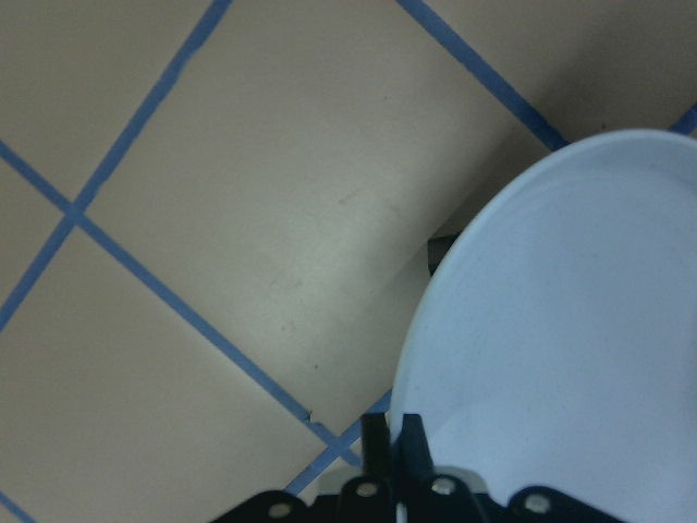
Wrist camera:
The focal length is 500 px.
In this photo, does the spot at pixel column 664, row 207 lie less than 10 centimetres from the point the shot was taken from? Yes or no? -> No
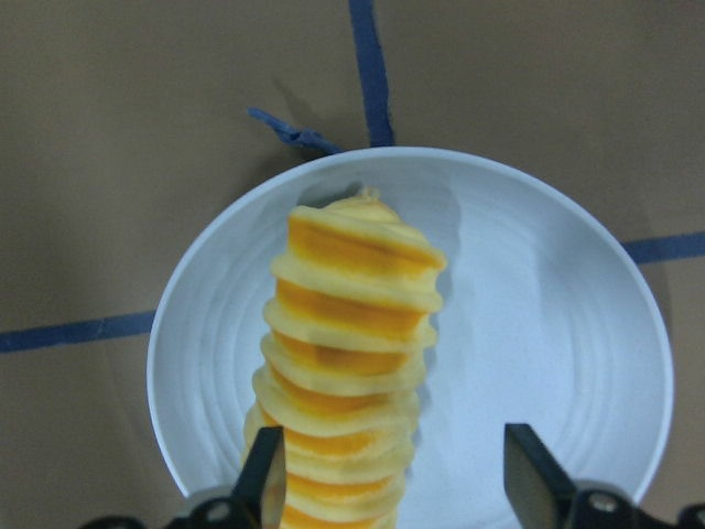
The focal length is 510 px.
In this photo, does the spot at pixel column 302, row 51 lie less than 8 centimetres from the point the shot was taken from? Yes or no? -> No
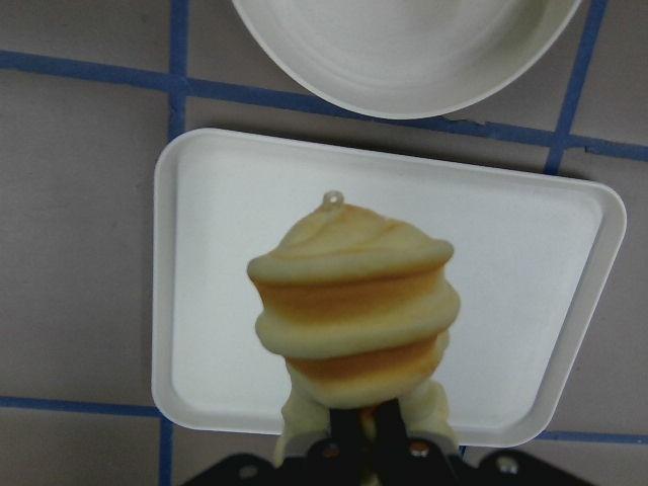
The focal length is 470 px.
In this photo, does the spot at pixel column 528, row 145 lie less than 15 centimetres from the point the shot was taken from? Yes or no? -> No
